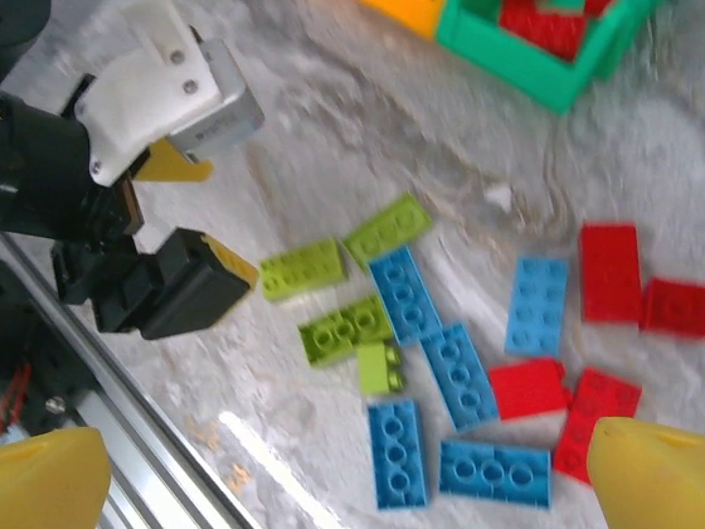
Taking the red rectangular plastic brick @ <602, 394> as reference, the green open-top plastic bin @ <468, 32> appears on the left side in the photo.
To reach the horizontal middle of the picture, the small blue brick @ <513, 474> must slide left.
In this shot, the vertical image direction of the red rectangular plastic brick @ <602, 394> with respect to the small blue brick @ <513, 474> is up.
